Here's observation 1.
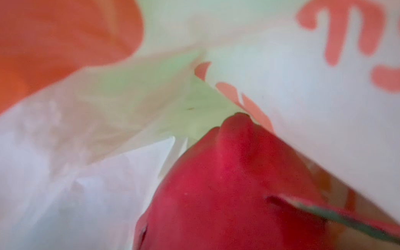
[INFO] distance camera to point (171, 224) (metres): 0.084
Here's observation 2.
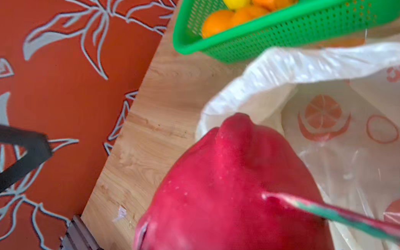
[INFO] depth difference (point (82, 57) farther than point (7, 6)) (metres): 0.090
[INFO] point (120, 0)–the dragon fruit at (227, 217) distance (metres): 0.744
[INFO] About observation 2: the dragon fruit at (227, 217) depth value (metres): 0.075
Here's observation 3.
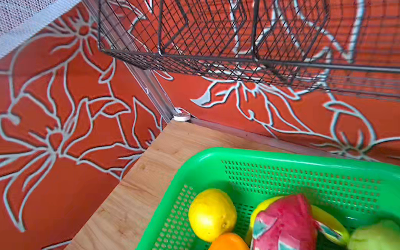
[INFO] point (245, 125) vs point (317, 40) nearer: point (317, 40)
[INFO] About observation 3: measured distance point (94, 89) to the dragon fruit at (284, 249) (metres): 0.524
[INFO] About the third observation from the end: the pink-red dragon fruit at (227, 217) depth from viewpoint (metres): 0.078
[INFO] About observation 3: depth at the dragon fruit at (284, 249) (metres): 0.309
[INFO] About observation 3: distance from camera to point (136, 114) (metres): 0.726
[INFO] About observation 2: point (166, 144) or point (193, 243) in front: point (193, 243)
